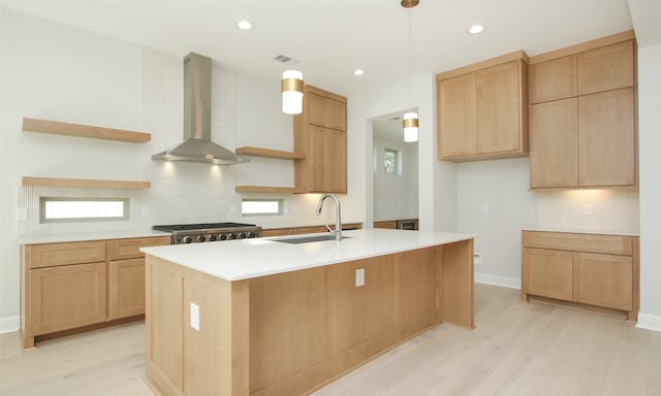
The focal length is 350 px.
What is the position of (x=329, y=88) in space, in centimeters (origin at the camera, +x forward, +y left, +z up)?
(526, 1, 166)

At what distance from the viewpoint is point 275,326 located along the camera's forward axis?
78.3 inches

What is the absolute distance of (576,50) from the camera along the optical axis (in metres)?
3.76

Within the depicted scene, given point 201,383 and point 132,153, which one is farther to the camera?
point 132,153

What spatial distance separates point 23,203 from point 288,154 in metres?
2.87

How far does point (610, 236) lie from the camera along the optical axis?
344cm

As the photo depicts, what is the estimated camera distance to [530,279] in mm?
3955

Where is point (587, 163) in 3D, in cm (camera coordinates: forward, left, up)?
(371, -273, 37)

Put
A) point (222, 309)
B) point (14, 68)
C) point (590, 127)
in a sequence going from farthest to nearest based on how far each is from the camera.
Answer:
point (590, 127), point (14, 68), point (222, 309)

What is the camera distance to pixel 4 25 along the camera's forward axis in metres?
3.04

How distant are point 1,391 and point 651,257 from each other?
5.08 meters

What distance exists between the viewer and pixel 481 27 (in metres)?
3.37

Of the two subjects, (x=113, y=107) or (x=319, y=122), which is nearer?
(x=113, y=107)

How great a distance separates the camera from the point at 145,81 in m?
3.83

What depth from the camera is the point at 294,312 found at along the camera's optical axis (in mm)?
2086

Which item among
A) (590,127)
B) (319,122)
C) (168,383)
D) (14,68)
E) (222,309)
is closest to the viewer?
(222,309)

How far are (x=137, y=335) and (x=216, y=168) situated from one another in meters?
2.10

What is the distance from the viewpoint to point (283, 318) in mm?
2029

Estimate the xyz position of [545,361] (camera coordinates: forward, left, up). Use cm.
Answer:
(252, -155, -118)

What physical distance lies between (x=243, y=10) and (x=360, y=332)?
112 inches

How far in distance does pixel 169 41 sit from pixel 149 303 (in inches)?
111

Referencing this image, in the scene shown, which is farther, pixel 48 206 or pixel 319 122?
pixel 319 122

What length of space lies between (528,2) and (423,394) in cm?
315
